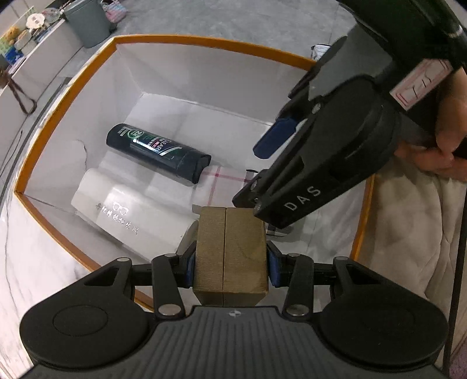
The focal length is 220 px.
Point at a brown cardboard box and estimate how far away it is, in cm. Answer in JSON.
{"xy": [231, 266], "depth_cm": 11.5}
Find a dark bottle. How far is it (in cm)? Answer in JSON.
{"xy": [180, 159], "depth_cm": 20.9}
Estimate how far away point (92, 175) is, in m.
0.208
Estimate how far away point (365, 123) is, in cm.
5.4
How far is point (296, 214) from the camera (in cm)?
8.8
